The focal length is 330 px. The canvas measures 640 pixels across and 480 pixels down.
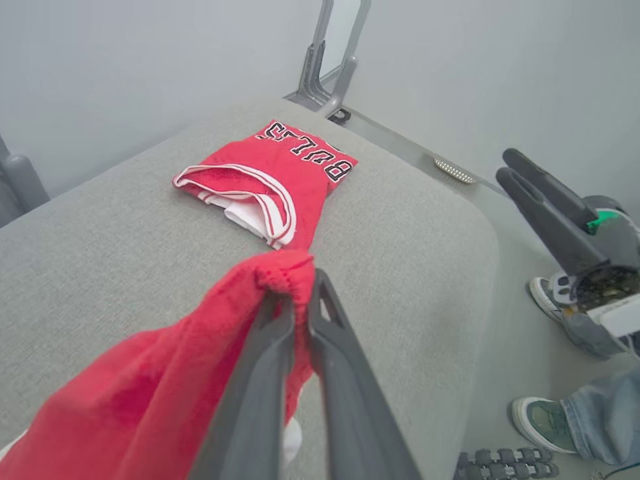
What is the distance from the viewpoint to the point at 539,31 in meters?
0.838

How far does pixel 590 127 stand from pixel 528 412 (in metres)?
0.771

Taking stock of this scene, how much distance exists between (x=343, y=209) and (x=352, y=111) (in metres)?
0.915

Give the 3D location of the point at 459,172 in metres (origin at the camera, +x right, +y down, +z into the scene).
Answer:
(0.475, -0.230, 1.140)

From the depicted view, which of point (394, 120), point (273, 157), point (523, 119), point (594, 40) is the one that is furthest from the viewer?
point (394, 120)

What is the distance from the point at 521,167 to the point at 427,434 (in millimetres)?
240

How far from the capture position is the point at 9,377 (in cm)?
22.1

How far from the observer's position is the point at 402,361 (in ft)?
1.070

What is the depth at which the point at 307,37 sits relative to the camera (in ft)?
3.588

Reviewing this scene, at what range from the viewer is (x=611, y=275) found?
0.663 feet

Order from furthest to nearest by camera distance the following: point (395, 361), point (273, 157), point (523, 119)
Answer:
point (523, 119) > point (273, 157) > point (395, 361)

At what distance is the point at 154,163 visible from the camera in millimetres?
414

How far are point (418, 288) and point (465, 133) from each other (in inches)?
33.88

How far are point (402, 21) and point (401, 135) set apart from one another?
1.125ft

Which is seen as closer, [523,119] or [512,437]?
[512,437]

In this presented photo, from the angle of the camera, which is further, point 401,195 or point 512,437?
point 512,437

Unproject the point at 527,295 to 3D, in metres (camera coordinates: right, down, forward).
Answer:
(0.523, 0.139, 0.832)

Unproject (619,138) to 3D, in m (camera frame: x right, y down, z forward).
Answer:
(0.791, -0.270, 0.873)

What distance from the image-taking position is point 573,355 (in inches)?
29.23

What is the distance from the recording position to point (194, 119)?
2.780ft

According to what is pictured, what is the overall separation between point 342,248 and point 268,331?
315mm

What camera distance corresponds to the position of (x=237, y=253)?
0.341 m

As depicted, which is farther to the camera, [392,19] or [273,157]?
[392,19]
